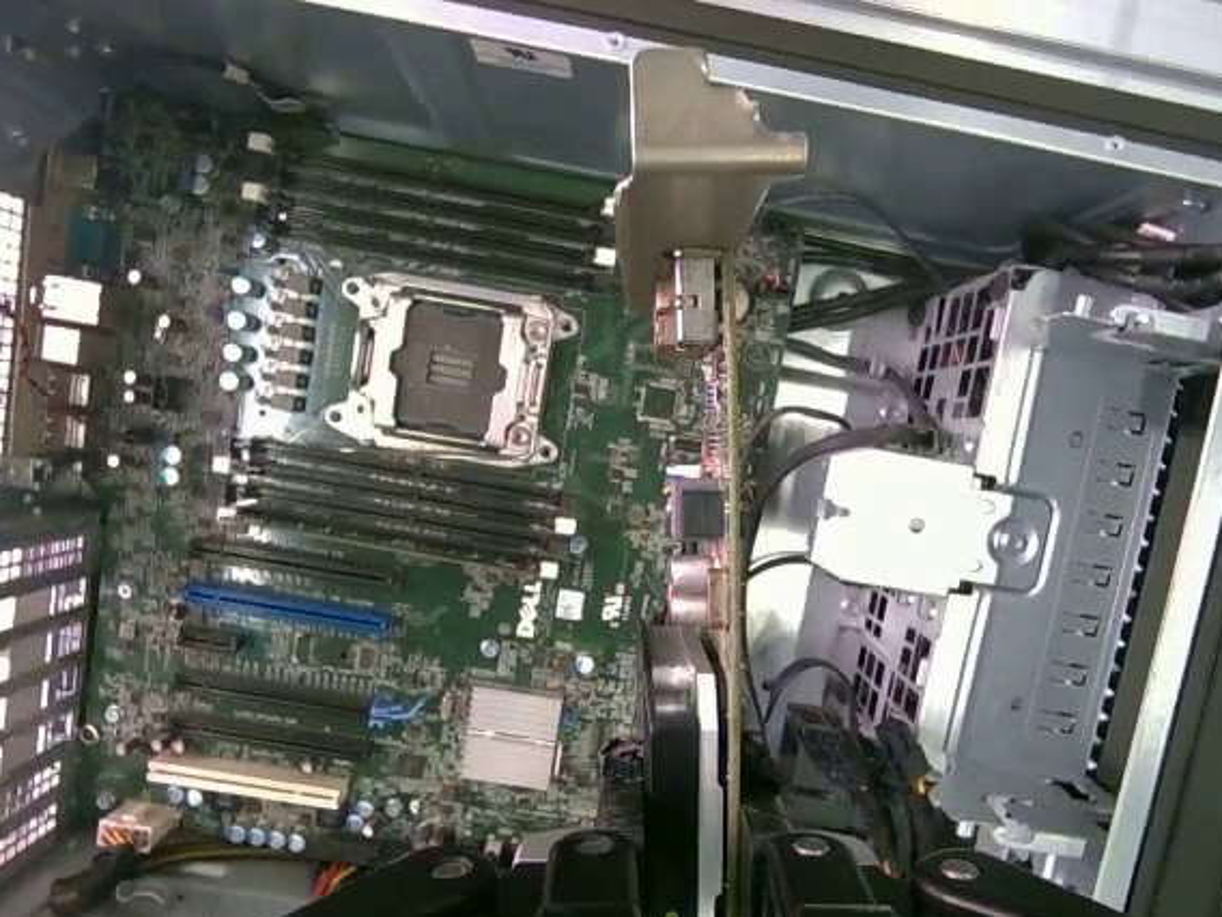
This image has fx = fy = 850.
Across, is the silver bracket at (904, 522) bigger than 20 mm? yep
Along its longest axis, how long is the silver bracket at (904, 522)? 83 mm
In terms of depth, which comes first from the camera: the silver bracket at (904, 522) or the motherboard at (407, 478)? the silver bracket
